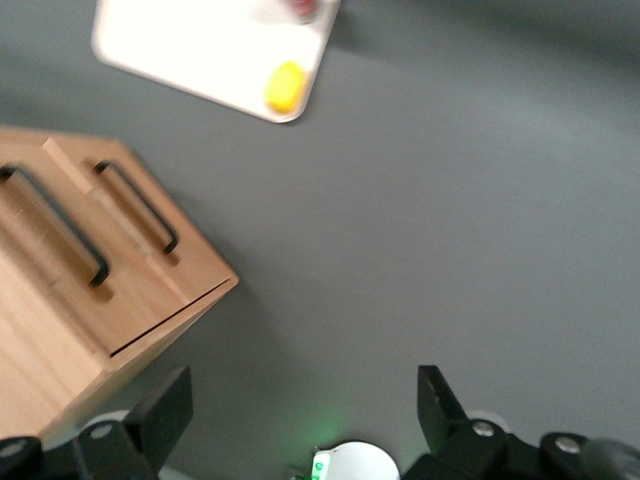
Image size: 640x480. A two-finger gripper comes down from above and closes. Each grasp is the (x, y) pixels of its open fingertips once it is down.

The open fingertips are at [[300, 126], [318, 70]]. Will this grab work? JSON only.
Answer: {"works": false, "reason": "slips"}

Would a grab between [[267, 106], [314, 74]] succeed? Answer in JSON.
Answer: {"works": true}

